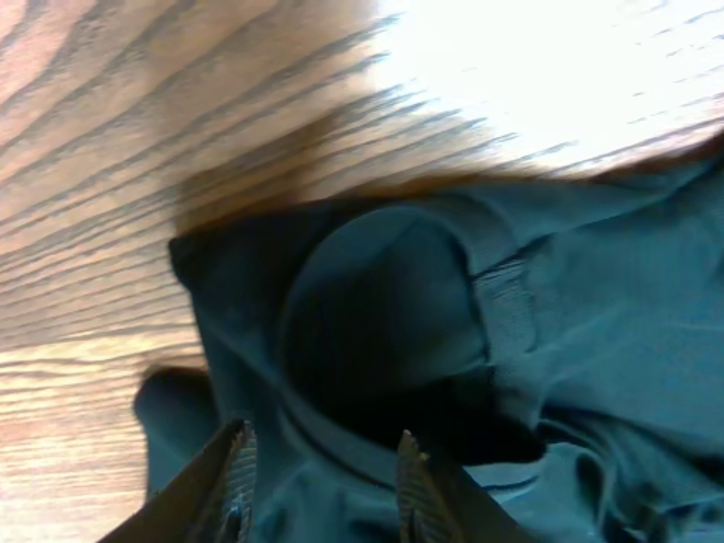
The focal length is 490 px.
camera-to-point [59, 507] distance: 25.1cm
camera-to-point [285, 254] distance: 15.8cm
camera-to-point [554, 447] distance: 19.2cm
camera-to-point [181, 35] distance: 13.0cm
camera-to-point [258, 133] distance: 14.5cm
camera-to-point [38, 332] distance: 18.6cm
